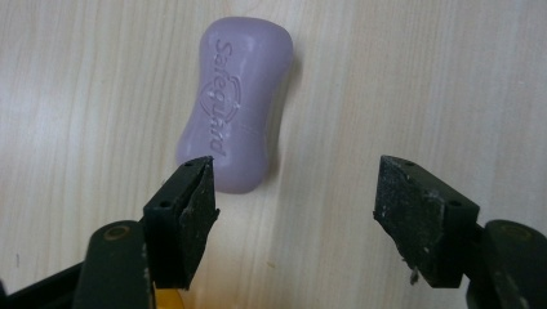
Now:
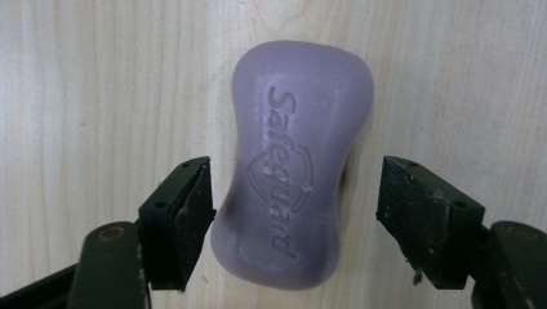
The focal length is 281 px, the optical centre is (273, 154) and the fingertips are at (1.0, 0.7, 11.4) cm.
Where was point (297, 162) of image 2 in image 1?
[230, 87]
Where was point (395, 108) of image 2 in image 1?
[318, 71]
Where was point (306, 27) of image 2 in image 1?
[258, 15]
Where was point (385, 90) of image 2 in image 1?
[311, 58]
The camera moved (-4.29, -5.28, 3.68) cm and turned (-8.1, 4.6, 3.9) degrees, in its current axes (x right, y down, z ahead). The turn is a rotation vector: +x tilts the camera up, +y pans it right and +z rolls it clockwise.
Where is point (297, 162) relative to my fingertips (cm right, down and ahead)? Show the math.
Match in image 1: (230, 87)
Lens distortion: small
Without the rotation = (230, 87) rotated by (8.1, -4.6, -3.9) degrees = (198, 46)
Disparity in y = 46 - 162 = -116 px
Pixels from centre = 46 - 154 = -108 px
Depth = (focal length * move down - pixels from centre * move ahead) / disparity = (281 * (-5.28) - (-108) * 3.68) / (-116) = (-1483.68 - (-397.44)) / (-116) = -1086.24 / (-116) = 9.4 cm
Right of the camera = (x - centre x) * depth / focal length = (297 - 273) * 9.4 / 281 = 0.8 cm
Down from the camera = (y - centre y) * depth / focal length = (162 - 154) * 9.4 / 281 = 0.3 cm
From the fingertips = (right, down, depth) - fingertips = (0.8, 0.3, 9.4) - (1.0, 0.7, 11.4) = (-0.2, -0.4, -2.0) cm
Would closing now pinch that exact spot? maybe
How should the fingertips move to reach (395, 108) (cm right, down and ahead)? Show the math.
Match in image 1: (318, 71)
Lens distortion: small
Without the rotation = (318, 71) rotated by (8.1, -4.6, -3.9) degrees = (290, 24)
Disparity in x = 290 - 395 = -105 px
Pixels from centre = 290 - 273 = 17 px
Depth = (focal length * move right - pixels from centre * move ahead) / disparity = (281 * (-4.29) - 17 * 3.68) / (-105) = (-1205.49 - 62.56) / (-105) = -1268.05 / (-105) = 12.1 cm
Right of the camera = (x - centre x) * depth / focal length = (395 - 273) * 12.1 / 281 = 5.3 cm
Down from the camera = (y - centre y) * depth / focal length = (108 - 154) * 12.1 / 281 = -2.0 cm
From the fingertips = (right, down, depth) - fingertips = (5.3, -2.0, 12.1) - (1.0, 0.7, 11.4) = (4.3, -2.7, 0.7) cm
Would closing now pinch that exact spot? no
